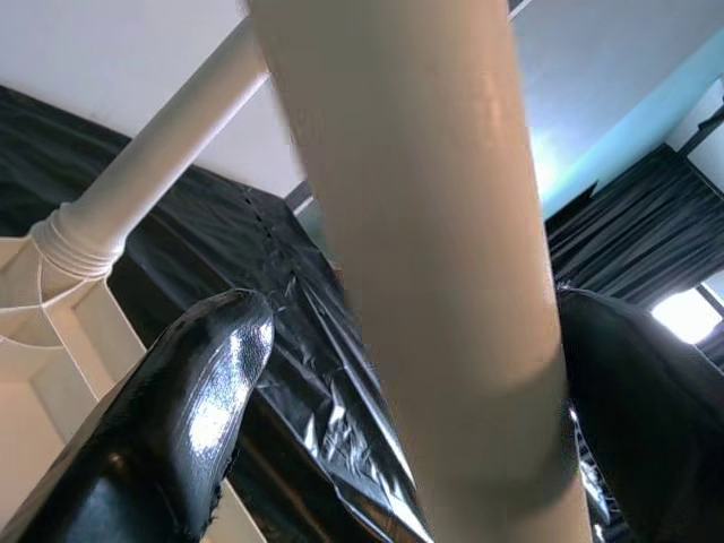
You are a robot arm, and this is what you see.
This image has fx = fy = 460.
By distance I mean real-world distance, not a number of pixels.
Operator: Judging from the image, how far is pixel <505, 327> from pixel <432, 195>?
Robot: 2.4 centimetres
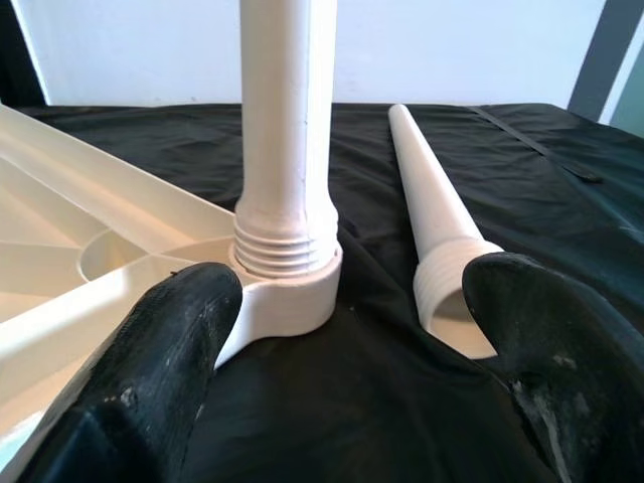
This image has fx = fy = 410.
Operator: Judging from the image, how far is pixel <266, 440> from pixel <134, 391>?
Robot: 10.2 centimetres
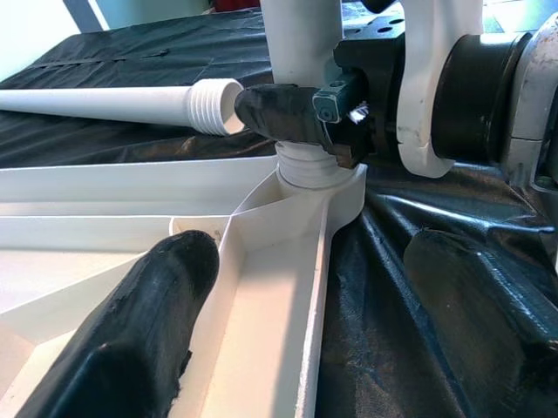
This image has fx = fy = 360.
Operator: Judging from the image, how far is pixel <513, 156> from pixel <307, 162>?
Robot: 9.7 centimetres
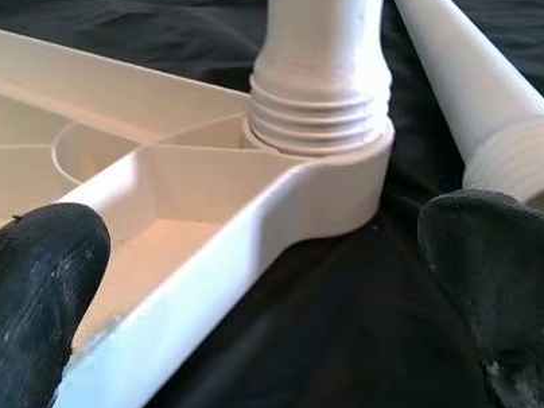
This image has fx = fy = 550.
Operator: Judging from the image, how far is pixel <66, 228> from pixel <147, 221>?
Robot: 11.9 centimetres
